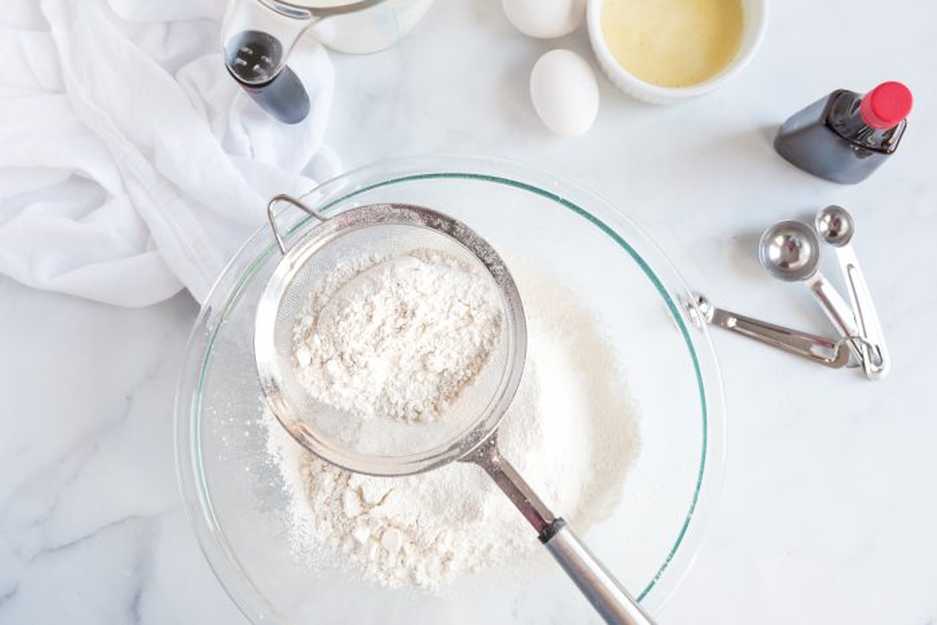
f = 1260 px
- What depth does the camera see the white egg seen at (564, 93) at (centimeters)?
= 76.8
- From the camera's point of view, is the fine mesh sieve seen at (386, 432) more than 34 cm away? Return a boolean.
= true
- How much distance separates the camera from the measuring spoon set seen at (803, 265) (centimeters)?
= 78.4
